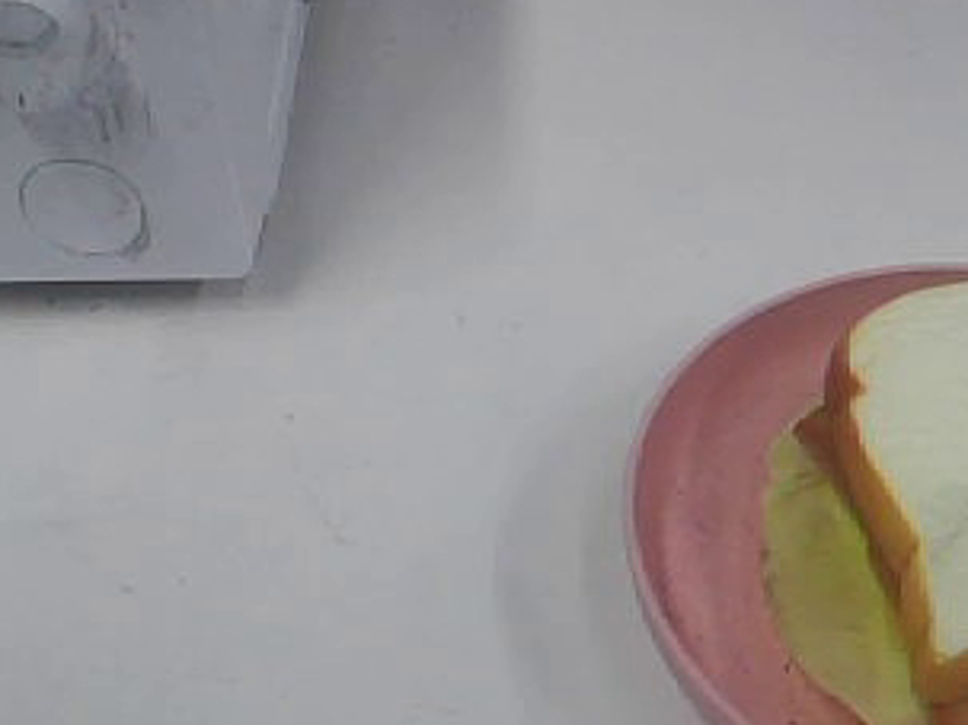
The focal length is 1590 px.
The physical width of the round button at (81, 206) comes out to 36 mm.
